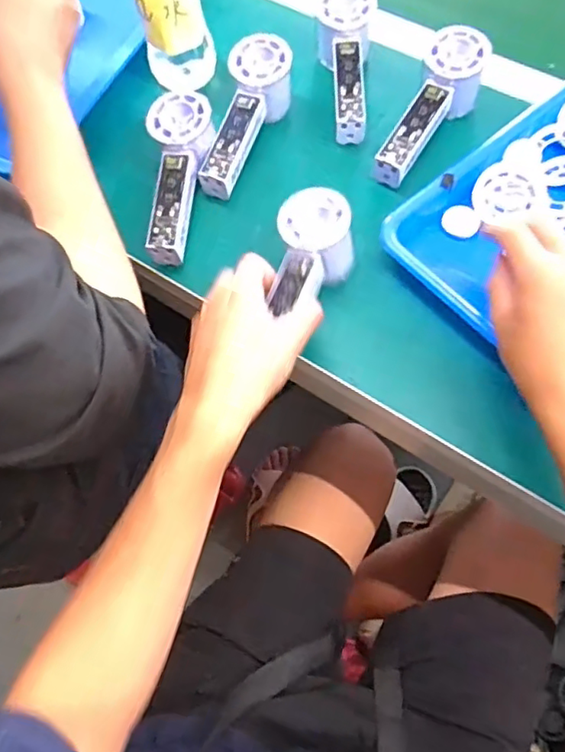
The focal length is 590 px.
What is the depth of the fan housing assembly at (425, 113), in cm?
53.0
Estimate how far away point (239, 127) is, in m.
0.521
